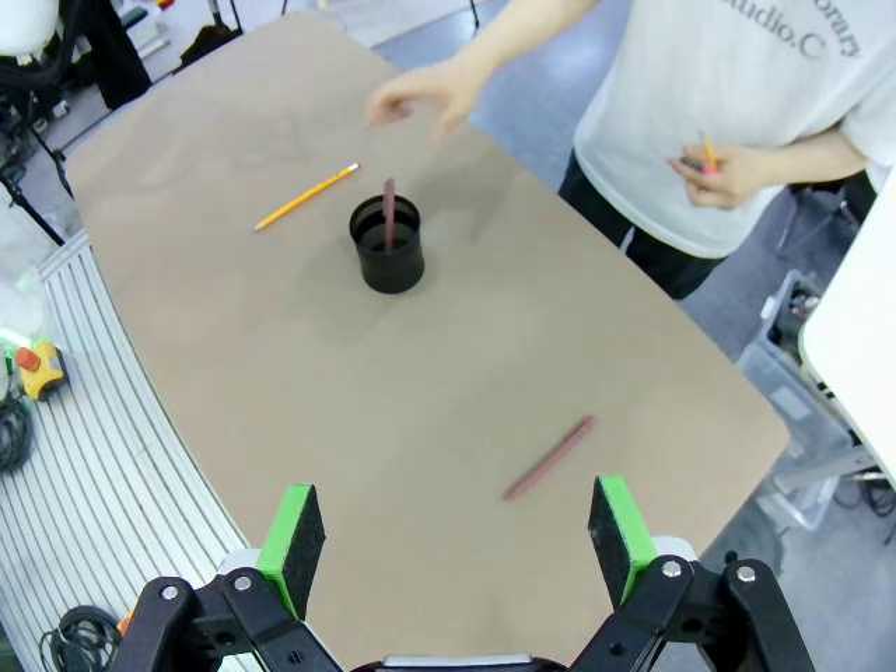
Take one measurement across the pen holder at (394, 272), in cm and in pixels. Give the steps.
Actual size ≈ 12.1 cm
Edge pixels: (382, 196), (390, 293)
Size in pixels = sqrt((390 - 382)^2 + (293 - 196)^2) = 97 px
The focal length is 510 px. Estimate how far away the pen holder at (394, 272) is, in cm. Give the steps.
Depth = focal length * actual size / size in pixels = 510 * 12.1 / 97 = 63.6 cm
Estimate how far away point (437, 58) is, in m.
2.17
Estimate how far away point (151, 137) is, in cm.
76.5
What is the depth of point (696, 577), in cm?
9.0
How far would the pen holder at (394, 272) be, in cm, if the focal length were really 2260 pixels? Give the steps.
Depth = focal length * actual size / size in pixels = 2260 * 12.1 / 97 = 281.9 cm
